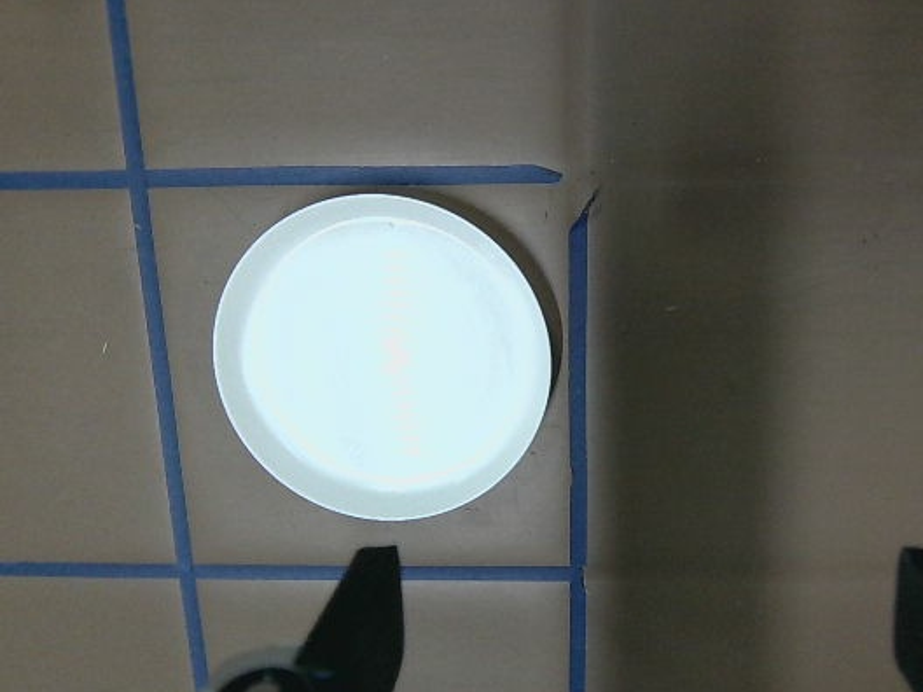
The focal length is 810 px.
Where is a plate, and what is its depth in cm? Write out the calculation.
Position in the image: (381, 352)
Opposite edges: (214, 357), (549, 357)
Size in pixels = 549 - 214 = 335 px
True size ≈ 18.4 cm
Distance = focal length × true size / size in pixels = 810 × 18.4 / 335 = 44.5 cm
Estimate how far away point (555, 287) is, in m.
0.442
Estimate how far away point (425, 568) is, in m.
0.483
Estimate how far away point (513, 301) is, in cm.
43.6
